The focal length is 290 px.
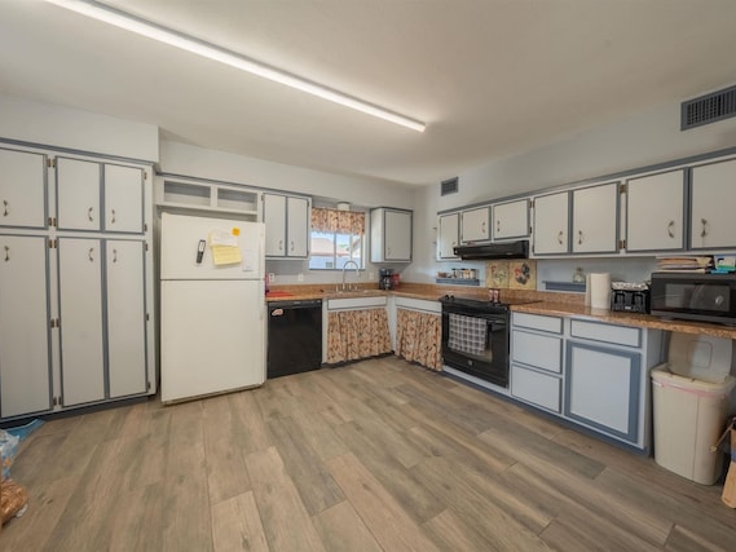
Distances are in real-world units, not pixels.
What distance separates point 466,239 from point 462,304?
3.01ft

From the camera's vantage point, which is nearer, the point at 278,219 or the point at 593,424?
the point at 593,424

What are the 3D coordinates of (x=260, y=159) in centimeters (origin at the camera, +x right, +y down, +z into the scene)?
(-131, -145, 369)

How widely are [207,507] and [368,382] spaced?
185cm

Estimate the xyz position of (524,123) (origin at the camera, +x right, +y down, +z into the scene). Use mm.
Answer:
(1442, -1390, 2556)

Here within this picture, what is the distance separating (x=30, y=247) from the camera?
2450mm

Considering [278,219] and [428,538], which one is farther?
[278,219]

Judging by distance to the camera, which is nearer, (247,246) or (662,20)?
(662,20)

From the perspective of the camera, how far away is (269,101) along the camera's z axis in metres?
2.32

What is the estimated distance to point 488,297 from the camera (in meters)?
3.25

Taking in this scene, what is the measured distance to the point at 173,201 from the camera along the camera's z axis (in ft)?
11.2

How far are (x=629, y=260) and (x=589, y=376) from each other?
1.13 meters

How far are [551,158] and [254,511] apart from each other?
151 inches

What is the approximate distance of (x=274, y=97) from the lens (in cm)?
226

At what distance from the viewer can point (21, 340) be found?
2.46 m

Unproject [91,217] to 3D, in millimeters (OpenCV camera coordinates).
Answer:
(-2348, -495, 2623)

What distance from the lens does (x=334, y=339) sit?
372cm

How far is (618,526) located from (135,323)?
148 inches

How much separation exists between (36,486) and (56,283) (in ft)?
4.98

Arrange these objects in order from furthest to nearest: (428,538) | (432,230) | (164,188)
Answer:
(432,230) → (164,188) → (428,538)

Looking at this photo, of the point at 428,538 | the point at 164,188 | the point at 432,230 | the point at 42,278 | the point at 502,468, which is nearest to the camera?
the point at 428,538

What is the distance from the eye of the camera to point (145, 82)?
2149mm

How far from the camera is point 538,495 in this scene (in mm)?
1579
